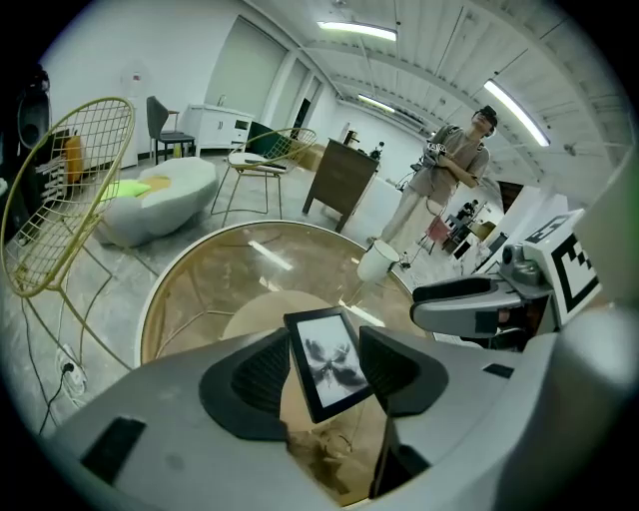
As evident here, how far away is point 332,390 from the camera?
15.3 centimetres

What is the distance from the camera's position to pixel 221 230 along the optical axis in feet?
0.960

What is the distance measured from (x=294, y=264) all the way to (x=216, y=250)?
243 mm

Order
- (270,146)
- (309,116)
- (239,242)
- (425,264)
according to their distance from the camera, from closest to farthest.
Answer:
1. (239,242)
2. (425,264)
3. (270,146)
4. (309,116)

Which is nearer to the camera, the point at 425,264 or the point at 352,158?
the point at 352,158

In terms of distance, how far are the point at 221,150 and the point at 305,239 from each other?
3.105 meters

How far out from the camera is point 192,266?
0.234m

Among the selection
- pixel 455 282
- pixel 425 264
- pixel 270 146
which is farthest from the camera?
pixel 270 146

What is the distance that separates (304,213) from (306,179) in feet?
4.565

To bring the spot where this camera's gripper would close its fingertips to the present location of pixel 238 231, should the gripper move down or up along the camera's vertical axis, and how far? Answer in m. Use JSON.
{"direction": "up", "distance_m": 0.112}

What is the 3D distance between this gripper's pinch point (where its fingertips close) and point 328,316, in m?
0.133

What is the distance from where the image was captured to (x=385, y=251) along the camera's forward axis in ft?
1.056

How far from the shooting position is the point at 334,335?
215 mm

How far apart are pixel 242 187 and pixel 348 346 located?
1.702 metres

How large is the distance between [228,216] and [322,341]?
112.8 cm

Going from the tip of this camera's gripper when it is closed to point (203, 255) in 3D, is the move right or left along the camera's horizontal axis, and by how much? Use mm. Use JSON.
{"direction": "left", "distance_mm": 246}

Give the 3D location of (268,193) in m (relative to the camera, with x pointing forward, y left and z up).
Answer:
(1.511, 0.578, 0.683)

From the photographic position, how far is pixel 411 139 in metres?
3.431

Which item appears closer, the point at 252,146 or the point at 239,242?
the point at 239,242

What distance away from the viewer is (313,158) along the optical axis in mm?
3121

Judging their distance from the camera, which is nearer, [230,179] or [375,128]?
[230,179]

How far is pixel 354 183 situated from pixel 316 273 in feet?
3.235

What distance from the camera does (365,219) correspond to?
2.120 metres

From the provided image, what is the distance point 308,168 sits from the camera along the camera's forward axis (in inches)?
129.34

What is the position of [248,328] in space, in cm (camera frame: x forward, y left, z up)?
(38.3, 21.1, -21.0)

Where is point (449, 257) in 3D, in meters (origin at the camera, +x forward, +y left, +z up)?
(2.710, -2.798, -0.042)

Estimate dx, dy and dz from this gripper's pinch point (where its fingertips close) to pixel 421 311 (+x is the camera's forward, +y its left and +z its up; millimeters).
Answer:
(7, -83, 3)
